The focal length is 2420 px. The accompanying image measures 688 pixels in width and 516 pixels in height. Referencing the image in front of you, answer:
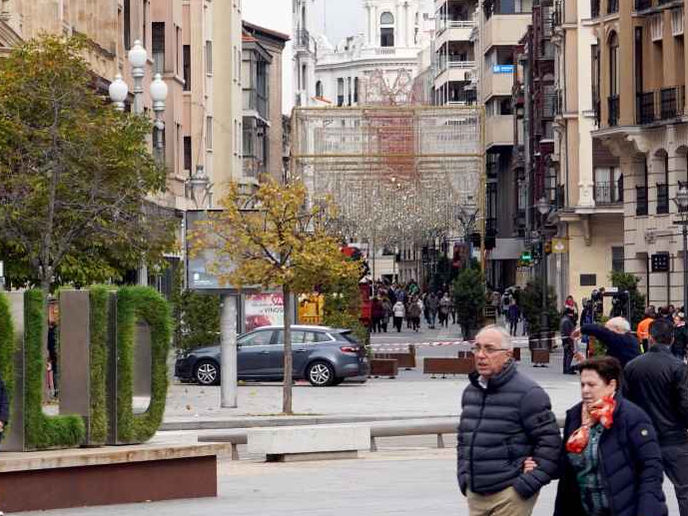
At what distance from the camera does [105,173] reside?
1772 inches

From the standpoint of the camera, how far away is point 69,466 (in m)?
23.1

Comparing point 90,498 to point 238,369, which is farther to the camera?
point 238,369

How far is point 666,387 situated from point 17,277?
28.4 metres

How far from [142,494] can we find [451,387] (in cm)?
2718

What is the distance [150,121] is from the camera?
4808 centimetres

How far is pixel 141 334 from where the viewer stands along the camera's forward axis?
24578 millimetres

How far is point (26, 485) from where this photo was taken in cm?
2275

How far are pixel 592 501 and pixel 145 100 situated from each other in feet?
200

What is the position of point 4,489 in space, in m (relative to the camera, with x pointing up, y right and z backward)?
(-2.18, -3.18, -22.56)

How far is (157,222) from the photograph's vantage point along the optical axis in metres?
47.9

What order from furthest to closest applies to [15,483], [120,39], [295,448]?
[120,39]
[295,448]
[15,483]

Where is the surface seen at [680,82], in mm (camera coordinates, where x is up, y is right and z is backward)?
(5611, 10695, -77969)

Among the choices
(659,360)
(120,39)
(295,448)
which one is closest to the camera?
(659,360)

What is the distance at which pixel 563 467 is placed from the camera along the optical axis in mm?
12346

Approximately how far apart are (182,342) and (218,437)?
71.2 ft

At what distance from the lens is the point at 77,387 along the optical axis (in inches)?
935

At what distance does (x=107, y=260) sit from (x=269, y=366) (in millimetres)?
6635

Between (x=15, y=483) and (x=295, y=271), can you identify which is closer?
(x=15, y=483)

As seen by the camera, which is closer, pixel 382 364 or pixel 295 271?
pixel 295 271

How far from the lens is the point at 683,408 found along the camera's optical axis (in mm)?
18599

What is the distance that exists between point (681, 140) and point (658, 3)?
4507 mm

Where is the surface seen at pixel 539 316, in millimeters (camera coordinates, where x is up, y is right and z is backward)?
(-1714, 5689, -71217)
